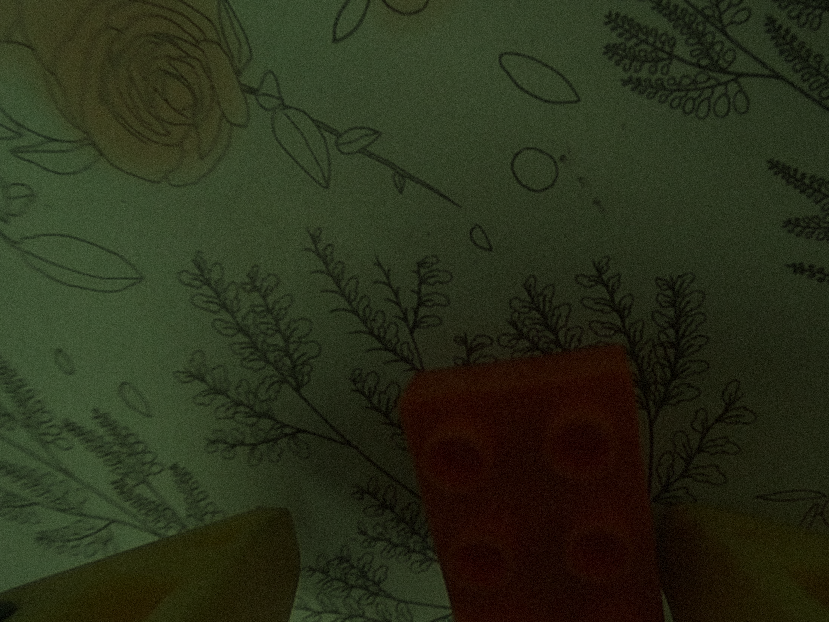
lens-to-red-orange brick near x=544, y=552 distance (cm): 8
